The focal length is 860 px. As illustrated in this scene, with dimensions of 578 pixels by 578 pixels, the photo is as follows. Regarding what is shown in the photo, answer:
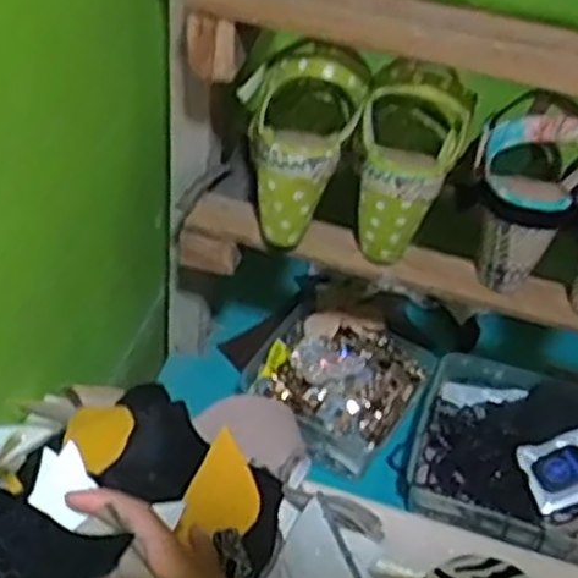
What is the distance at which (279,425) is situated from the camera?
2.165ft

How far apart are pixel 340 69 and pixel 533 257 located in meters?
0.201

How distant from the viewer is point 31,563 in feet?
1.280

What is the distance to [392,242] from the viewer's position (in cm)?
71.3

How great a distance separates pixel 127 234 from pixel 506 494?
0.454 meters

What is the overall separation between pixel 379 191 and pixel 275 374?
27.3 centimetres

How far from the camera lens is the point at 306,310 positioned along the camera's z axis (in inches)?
37.15

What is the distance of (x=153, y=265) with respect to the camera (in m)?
0.958

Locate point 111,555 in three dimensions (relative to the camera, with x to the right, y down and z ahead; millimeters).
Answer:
(-87, 131, 403)

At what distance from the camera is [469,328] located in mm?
1022

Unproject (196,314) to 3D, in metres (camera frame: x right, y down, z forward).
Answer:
(-0.103, 0.029, 0.943)

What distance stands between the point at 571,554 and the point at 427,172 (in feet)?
1.212

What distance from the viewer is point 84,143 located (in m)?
0.744

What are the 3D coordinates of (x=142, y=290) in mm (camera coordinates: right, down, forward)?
(-165, 3, 962)

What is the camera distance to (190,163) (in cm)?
80.2

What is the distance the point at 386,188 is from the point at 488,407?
32.1 centimetres

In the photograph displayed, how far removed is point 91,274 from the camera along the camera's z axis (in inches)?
33.17
